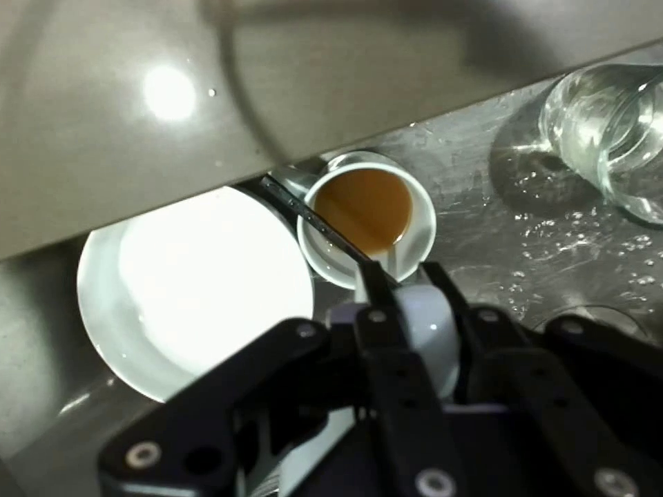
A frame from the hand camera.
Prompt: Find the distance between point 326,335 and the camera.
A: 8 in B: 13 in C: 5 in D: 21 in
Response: C

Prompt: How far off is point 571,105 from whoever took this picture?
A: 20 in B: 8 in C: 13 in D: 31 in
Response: C

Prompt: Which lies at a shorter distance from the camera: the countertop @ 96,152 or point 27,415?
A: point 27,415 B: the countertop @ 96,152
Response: B

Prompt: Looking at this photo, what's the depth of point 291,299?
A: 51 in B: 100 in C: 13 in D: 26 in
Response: C

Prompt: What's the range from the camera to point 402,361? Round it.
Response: 4 in.

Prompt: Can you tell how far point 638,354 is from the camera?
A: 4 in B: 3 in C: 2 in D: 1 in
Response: A

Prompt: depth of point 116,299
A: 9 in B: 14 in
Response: B

